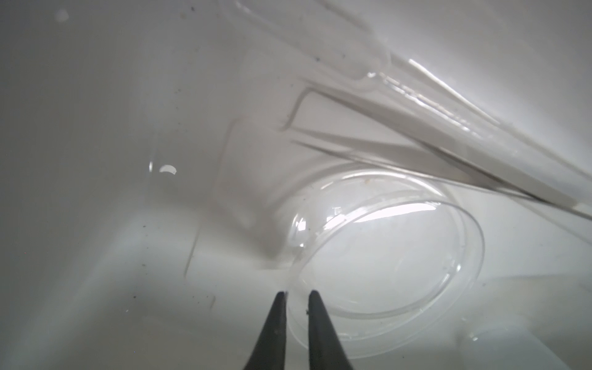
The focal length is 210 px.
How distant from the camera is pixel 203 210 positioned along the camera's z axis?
101 mm

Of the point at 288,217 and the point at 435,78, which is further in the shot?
the point at 288,217

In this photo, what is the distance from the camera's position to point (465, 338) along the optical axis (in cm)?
14.2

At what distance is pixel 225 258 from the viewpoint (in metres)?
0.114

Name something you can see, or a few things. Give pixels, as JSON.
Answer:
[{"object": "clear tube", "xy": [416, 89]}, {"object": "round glass dish", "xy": [384, 256]}]

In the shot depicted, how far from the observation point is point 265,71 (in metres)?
0.076

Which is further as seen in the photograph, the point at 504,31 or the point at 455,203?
the point at 455,203

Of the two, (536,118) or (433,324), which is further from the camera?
(433,324)

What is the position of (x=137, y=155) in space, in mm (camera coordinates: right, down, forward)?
(-69, -12, 90)

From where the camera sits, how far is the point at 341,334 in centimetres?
13.9

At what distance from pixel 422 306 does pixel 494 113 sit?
107 mm

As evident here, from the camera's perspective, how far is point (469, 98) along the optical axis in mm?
77

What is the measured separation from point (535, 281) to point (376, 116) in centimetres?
13.5

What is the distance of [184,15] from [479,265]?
17.3 cm

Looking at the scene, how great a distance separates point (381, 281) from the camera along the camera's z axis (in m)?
0.117

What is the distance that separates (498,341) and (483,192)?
121mm

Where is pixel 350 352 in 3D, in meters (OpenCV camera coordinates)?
(0.039, 0.112, 0.148)

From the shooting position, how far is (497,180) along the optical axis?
91 millimetres
